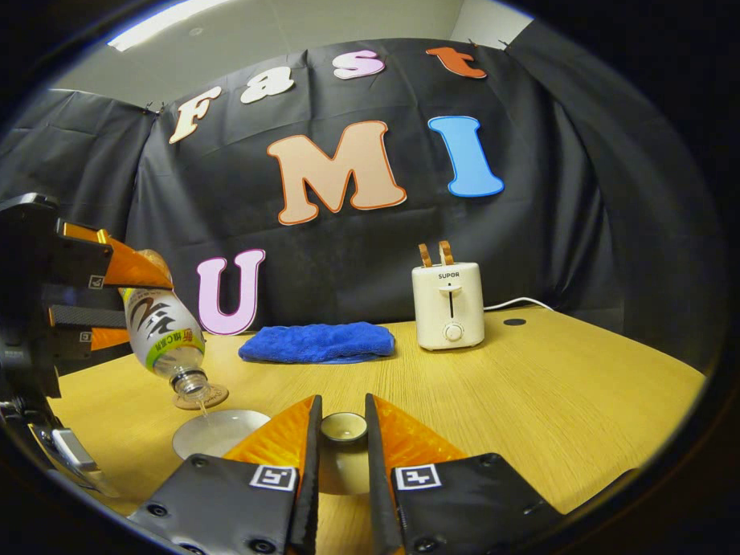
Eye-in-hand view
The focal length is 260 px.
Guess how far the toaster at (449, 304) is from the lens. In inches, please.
17.4 inches
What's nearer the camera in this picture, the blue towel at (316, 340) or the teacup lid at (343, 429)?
the teacup lid
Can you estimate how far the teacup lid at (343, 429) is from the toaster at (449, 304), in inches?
14.3 inches
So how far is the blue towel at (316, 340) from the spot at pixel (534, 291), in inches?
24.5 inches
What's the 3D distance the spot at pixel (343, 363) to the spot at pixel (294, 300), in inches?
15.5 inches
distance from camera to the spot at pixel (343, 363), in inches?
17.9 inches
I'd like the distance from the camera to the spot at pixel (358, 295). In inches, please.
29.9 inches
